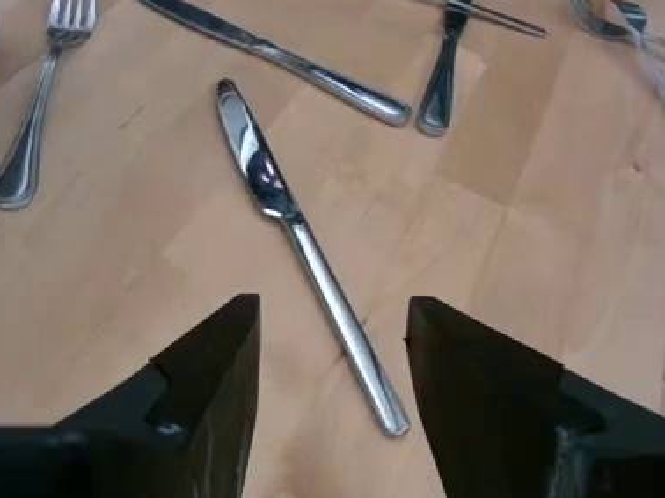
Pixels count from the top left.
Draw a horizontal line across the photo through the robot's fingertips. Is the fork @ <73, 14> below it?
No.
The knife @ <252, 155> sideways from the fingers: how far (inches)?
It's 0.7 inches left.
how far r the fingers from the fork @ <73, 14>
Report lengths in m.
I estimate 0.328 meters.
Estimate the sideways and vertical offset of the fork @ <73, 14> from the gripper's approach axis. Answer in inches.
Move 5.3 inches left and 2.3 inches up.
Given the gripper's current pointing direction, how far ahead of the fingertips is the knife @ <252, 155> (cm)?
Estimated 20.8 centimeters.
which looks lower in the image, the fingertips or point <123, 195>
In the image, the fingertips appear lower than point <123, 195>.
